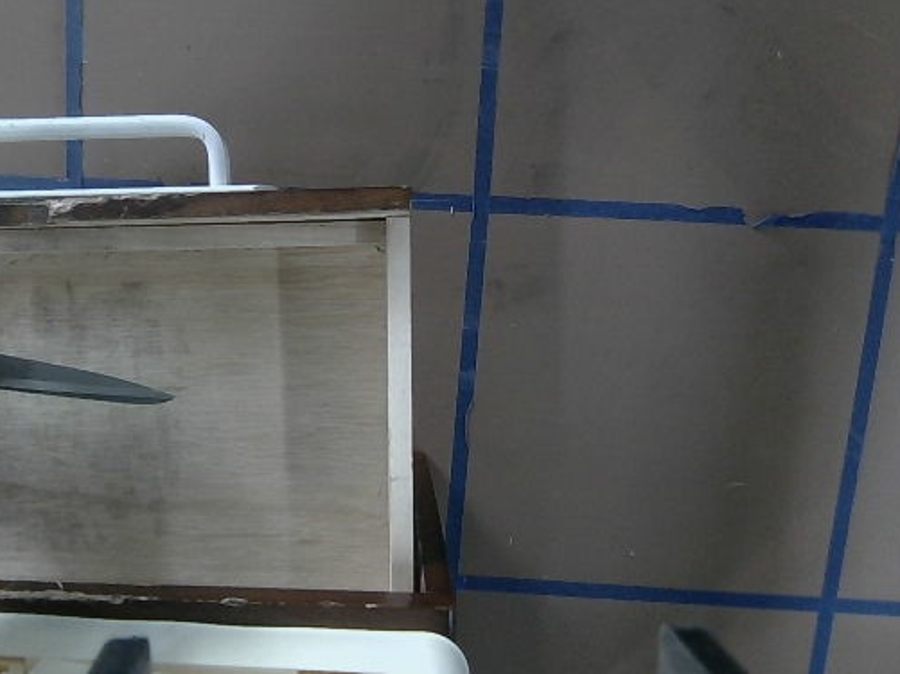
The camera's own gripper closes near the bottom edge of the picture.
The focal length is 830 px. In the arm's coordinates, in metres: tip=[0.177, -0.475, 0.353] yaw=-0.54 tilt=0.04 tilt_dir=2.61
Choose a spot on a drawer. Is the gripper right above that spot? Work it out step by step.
Drawer: pixel (263, 416)
Spot straight below the gripper: (389, 429)
Error right in the image ≈ -0.059 m
Error up in the image ≈ 0.001 m
Image right, in the arm's axes = (cos(yaw), sin(yaw)) = (cos(-0.54), sin(-0.54)) = (0.858, -0.514)
Image up, in the arm's axes = (-sin(yaw), cos(yaw)) = (0.514, 0.858)
Move = error right · image right + error up · image up = -0.059 · (0.858, -0.514) + 0.001 · (0.514, 0.858) = (-0.050, 0.031) m
Goal = tip + move = (0.177, -0.475) + (-0.050, 0.031) = (0.127, -0.444) m
Length of the move = √((-0.050)² + 0.031²) = 0.059 m
Lined up (within 0.02 m)? 0.059 ≥ 0.02, so no
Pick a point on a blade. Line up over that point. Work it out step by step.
Blade: pixel (47, 378)
Spot straight below the gripper: (389, 429)
Error right in the image ≈ -0.132 m
Error up in the image ≈ 0.030 m
Image right, in the arm's axes = (cos(yaw), sin(yaw)) = (cos(-0.54), sin(-0.54)) = (0.858, -0.514)
Image up, in the arm's axes = (-sin(yaw), cos(yaw)) = (0.514, 0.858)
Move = error right · image right + error up · image up = -0.132 · (0.858, -0.514) + 0.030 · (0.514, 0.858) = (-0.098, 0.094) m
Goal = tip + move = (0.177, -0.475) + (-0.098, 0.094) = (0.079, -0.381) m
Length of the move = √((-0.098)² + 0.094²) = 0.136 m
Lined up already (within 0.02 m)? 0.136 ≥ 0.02, so no
